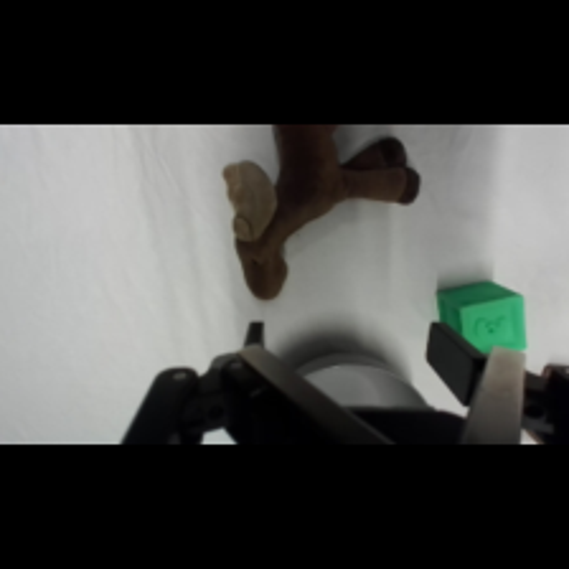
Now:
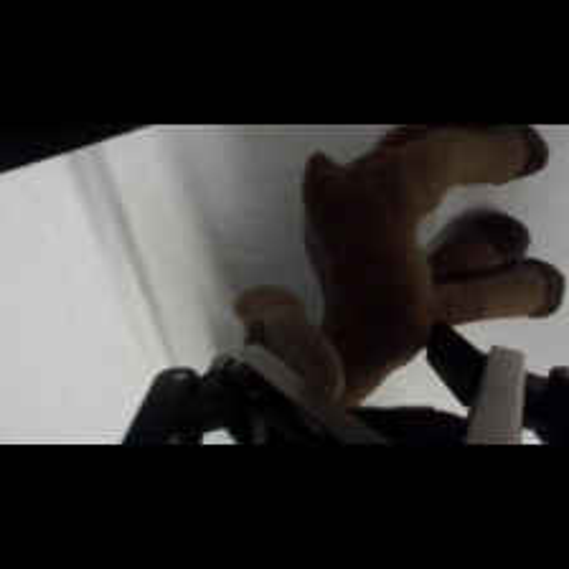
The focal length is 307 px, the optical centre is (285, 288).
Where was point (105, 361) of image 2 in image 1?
[135, 204]
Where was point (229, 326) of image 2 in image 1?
[219, 192]
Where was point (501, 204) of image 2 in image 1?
[398, 137]
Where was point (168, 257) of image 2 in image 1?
[187, 138]
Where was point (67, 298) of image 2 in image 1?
[116, 155]
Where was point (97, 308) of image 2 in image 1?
[135, 166]
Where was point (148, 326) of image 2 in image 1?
[167, 183]
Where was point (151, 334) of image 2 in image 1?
[168, 189]
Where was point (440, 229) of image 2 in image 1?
[359, 148]
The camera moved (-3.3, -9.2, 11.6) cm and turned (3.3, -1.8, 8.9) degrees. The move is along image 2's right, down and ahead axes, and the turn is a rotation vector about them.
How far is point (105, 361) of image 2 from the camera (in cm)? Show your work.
Same point in image 1: (135, 204)
Lens distortion: small
Corrected for the turn = (135, 204) rotated by (-3.3, 1.8, -8.9) degrees = (139, 246)
Parallax in y = 246 − 361 = -115 px
Pixels from centre = 246 − 288 = -42 px
Depth = (focal length × move down − pixels from centre × move ahead) ÷ parallax = (307 × (-9.2) − (-42) × 11.6) ÷ (-115) = (-2824.4 − (-487.2)) ÷ (-115) = -2337.2 ÷ (-115) = 20.3 cm
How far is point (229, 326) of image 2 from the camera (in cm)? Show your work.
Same point in image 1: (219, 192)
Lens distortion: small
Corrected for the turn = (219, 192) rotated by (-3.3, 1.8, -8.9) degrees = (218, 222)
Parallax in y = 222 − 326 = -104 px
Pixels from centre = 222 − 288 = -66 px
Depth = (focal length × move down − pixels from centre × move ahead) ÷ parallax = (307 × (-9.2) − (-66) × 11.6) ÷ (-104) = (-2824.4 − (-765.6)) ÷ (-104) = -2058.8 ÷ (-104) = 19.8 cm
